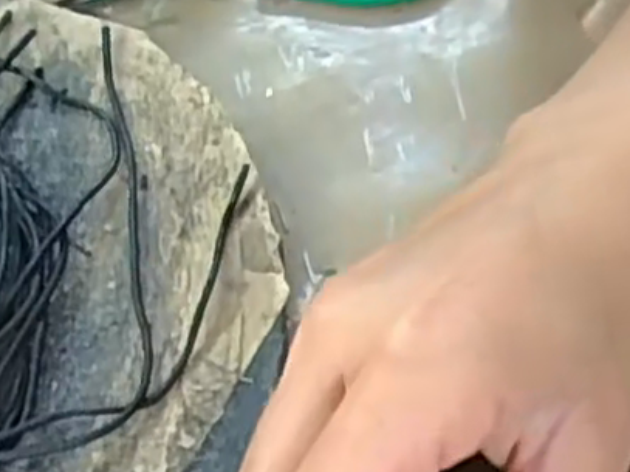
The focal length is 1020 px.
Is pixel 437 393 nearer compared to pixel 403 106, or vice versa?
pixel 437 393

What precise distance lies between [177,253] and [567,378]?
16.7cm

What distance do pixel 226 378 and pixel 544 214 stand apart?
130mm

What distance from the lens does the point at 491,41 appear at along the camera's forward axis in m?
0.397

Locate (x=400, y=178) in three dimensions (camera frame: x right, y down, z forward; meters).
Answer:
(0.030, -0.021, 0.369)

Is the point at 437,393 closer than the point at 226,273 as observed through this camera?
Yes

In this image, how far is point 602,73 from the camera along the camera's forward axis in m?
0.269

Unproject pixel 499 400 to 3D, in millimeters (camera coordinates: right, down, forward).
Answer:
(32, 29, 187)

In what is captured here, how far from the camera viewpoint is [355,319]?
7.93 inches

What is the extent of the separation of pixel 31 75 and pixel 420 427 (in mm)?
250

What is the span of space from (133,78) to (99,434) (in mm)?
142

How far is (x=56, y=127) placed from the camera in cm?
36.5

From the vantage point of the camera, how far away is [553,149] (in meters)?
0.241

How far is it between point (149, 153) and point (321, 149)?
0.210 feet

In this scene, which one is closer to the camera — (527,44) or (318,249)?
(318,249)

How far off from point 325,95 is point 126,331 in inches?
5.00

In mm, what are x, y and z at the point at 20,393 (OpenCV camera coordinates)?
(-90, 48, 309)

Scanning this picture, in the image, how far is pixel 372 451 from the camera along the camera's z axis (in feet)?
0.593

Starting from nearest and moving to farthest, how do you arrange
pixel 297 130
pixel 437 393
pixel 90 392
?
pixel 437 393 → pixel 90 392 → pixel 297 130

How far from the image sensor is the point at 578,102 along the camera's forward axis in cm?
25.7

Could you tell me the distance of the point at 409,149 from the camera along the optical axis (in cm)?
37.6

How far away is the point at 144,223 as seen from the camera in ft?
1.125

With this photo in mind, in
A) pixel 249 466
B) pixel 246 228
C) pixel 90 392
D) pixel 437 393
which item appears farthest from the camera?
pixel 246 228
